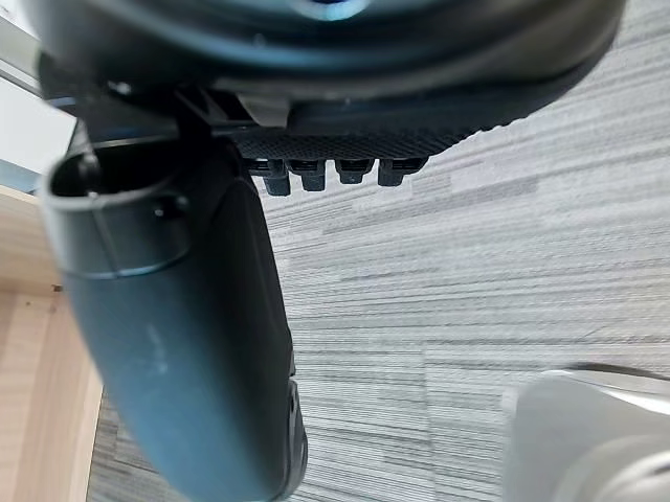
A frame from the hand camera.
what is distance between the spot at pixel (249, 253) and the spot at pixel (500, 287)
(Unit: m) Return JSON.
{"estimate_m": 0.560}
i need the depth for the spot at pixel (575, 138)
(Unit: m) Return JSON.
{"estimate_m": 0.534}
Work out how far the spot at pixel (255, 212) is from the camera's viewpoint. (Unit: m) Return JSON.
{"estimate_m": 0.065}
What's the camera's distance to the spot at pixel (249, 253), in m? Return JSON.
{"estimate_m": 0.060}
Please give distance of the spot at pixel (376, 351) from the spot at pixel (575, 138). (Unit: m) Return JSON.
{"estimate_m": 0.514}
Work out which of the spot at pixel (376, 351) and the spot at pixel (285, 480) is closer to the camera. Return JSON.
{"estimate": "spot at pixel (285, 480)"}
